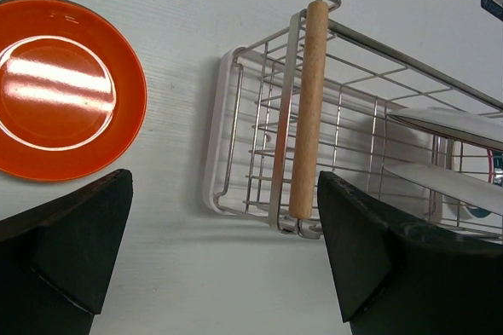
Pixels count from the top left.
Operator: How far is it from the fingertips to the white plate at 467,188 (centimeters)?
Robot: 32.3 centimeters away.
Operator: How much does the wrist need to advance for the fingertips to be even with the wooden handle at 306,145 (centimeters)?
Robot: Roughly 5.2 centimeters ahead of the tips.
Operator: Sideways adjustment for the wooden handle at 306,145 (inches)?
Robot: Looks like 2.0 inches to the right.
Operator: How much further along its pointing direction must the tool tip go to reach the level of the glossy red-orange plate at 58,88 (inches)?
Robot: About 5.5 inches along the axis.
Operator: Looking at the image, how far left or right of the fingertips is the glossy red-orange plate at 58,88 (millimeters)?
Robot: I'd say 152 millimeters to the left.
